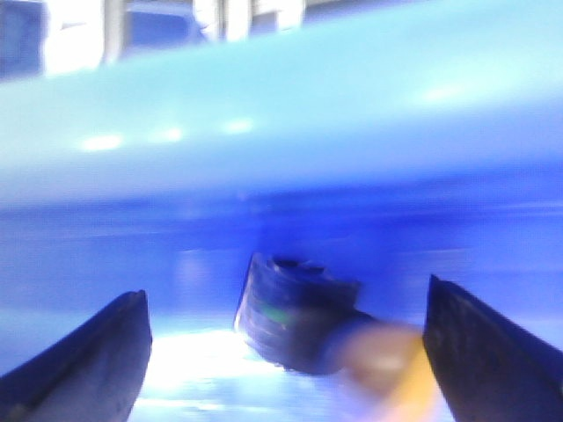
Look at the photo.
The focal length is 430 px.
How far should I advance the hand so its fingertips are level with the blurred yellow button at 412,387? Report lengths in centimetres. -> 2
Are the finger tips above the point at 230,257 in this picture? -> no
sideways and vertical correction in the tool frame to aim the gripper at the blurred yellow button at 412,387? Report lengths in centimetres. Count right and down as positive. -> (4, 4)
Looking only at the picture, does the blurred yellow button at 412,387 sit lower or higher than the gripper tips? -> lower
